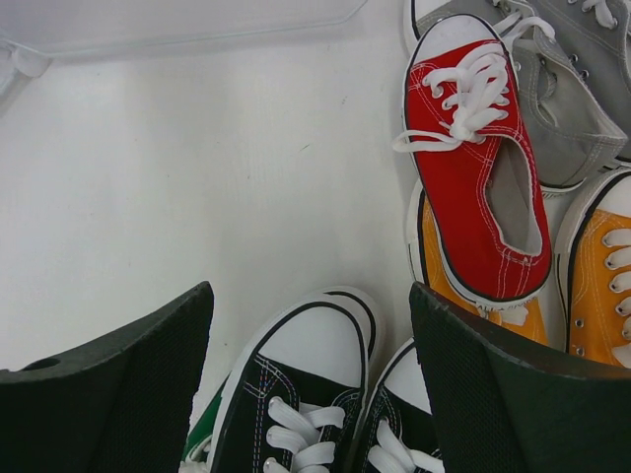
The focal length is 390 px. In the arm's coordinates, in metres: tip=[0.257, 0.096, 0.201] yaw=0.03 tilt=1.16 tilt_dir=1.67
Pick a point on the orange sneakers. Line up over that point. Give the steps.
Orange sneakers: at (601, 277)
Going straight down, the gripper lands at: (337, 316)
Error right in the picture ≈ 0.187 m
Error up in the picture ≈ 0.026 m
Picture right, in the arm's axes = (cos(yaw), sin(yaw)) = (cos(0.03), sin(0.03)) = (1.000, 0.030)
Picture up, in the arm's axes = (-sin(yaw), cos(yaw)) = (-0.030, 1.000)
Move = error right × picture right + error up × picture up = 0.187 × (1.000, 0.030) + 0.026 × (-0.030, 1.000) = (0.186, 0.032) m
Goal = tip + move = (0.257, 0.096) + (0.186, 0.032) = (0.443, 0.128) m
Distance to move = √(0.186² + 0.032²) = 0.189 m
Lined up already (within 0.02 m)? 0.189 ≥ 0.02, so no
